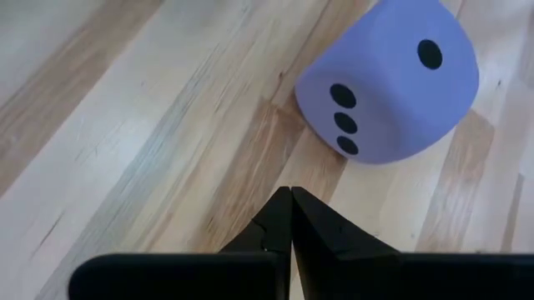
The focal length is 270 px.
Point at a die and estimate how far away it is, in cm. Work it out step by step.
Location: (388, 87)
Edge pixels: (345, 32), (444, 135)
Apparent span = sqrt((444 - 345)**2 + (135 - 32)**2) = 143 px
Physical span ~ 7.4 cm
Distance = focal length * physical span / apparent span = 270 * 7.4 / 143 = 14.0 cm
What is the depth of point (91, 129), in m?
0.159
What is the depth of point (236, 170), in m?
0.183
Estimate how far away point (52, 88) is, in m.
0.156
